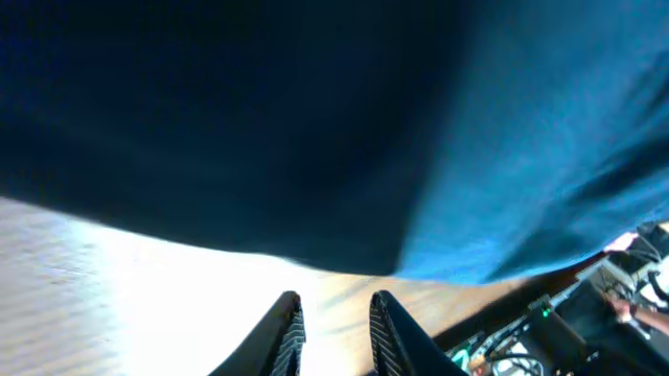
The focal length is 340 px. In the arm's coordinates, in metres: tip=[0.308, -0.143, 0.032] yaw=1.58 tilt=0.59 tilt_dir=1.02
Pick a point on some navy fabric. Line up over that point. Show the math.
Navy fabric: pixel (359, 147)
Going straight down, the gripper lands at: (281, 218)
Offset right in the picture ≈ 0.029 m
Offset up in the picture ≈ 0.022 m
Picture right, in the arm's axes = (cos(yaw), sin(yaw)) = (cos(1.58), sin(1.58)) = (-0.009, 1.000)
Picture up, in the arm's axes = (-sin(yaw), cos(yaw)) = (-1.000, -0.009)
Move = offset right × picture right + offset up × picture up = 0.029 × (-0.009, 1.000) + 0.022 × (-1.000, -0.009) = (-0.022, 0.029) m
New position = tip + move = (0.308, -0.143) + (-0.022, 0.029) = (0.286, -0.114) m
Length of the move = √((-0.022)² + 0.029²) = 0.036 m
Lined up before moving (within 0.02 m)? 0.036 ≥ 0.02, so no
